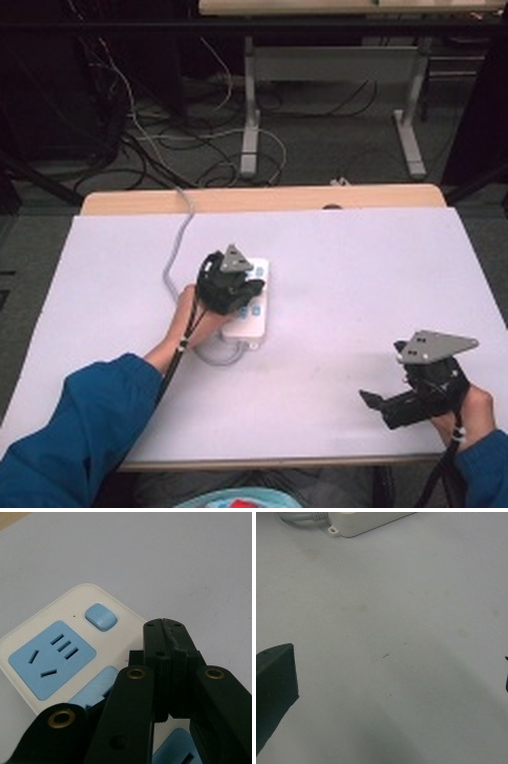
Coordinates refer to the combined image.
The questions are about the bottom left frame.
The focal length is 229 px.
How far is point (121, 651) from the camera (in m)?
0.114
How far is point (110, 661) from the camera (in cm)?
11.2
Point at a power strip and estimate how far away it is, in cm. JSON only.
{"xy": [36, 654], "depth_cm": 11.6}
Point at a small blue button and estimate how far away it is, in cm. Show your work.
Location: (101, 617)
Edge pixels: (94, 624), (108, 608)
Size in the image = √((108 - 94)² + (624 - 608)²) = 21 px
Actual size ≈ 1.2 cm
Distance = focal length × actual size / size in the image = 229 × 1.2 / 21 = 13.1 cm
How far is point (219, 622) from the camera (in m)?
0.152
